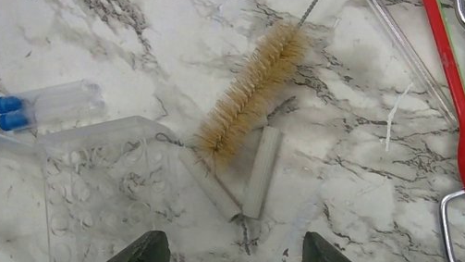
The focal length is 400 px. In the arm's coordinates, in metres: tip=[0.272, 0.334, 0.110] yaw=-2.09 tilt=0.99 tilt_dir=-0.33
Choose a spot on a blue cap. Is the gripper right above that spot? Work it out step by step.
Blue cap: at (7, 104)
Spot straight below the gripper: (286, 236)
Gap right in the picture ≈ -0.200 m
Gap up in the picture ≈ 0.096 m
Picture right, in the arm's axes = (cos(yaw), sin(yaw)) = (cos(-2.09), sin(-2.09)) = (-0.496, -0.868)
Picture up, in the arm's axes = (-sin(yaw), cos(yaw)) = (0.868, -0.496)
Move = gap right * picture right + gap up * picture up = -0.200 * (-0.496, -0.868) + 0.096 * (0.868, -0.496) = (0.183, 0.126) m
Target = tip + move = (0.272, 0.334) + (0.183, 0.126) = (0.455, 0.460) m
Length of the move = sqrt(0.183^2 + 0.126^2) = 0.222 m
Lined up (within 0.02 m)? 0.222 >= 0.02, so no
